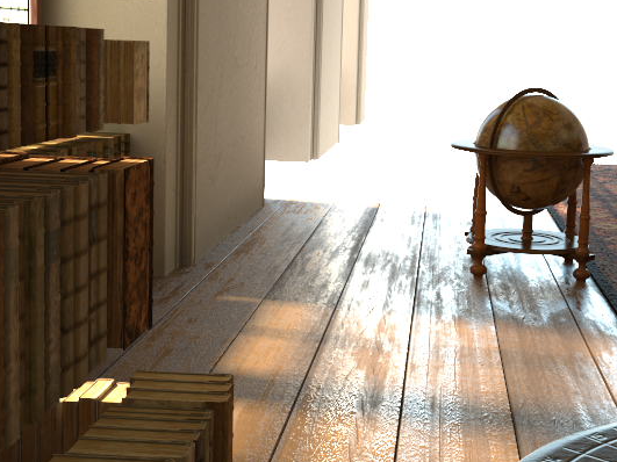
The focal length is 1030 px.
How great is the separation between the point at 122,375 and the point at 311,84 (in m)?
10.4

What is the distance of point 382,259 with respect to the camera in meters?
8.36

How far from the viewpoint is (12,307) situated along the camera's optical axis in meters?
2.55

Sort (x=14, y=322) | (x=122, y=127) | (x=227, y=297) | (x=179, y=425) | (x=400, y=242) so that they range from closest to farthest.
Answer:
(x=14, y=322), (x=179, y=425), (x=227, y=297), (x=122, y=127), (x=400, y=242)

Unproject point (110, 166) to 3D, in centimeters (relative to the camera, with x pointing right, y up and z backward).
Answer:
(-62, 21, -335)

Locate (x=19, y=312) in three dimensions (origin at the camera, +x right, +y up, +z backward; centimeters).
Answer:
(-71, -20, -265)

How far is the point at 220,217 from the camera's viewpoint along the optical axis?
8.95 meters

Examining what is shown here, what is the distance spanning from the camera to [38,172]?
127 inches

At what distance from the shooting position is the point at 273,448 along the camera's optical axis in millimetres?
4428

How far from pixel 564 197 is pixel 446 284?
3.93 feet

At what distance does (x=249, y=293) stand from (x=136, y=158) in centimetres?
363

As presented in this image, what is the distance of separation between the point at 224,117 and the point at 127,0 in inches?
72.0

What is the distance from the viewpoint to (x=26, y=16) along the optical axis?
7139 millimetres

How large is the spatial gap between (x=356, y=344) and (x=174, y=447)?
3.09m

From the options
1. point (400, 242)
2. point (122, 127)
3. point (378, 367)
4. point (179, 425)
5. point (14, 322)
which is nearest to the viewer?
point (14, 322)

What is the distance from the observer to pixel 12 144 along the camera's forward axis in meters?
2.49

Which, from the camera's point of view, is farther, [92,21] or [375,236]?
[375,236]

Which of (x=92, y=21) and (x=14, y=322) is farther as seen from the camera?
(x=92, y=21)

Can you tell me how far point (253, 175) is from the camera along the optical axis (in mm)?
10440

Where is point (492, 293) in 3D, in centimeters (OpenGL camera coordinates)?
(130, -44, -726)

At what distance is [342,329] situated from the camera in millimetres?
6278

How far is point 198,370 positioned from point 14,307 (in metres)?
2.94

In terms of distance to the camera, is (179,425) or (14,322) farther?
(179,425)
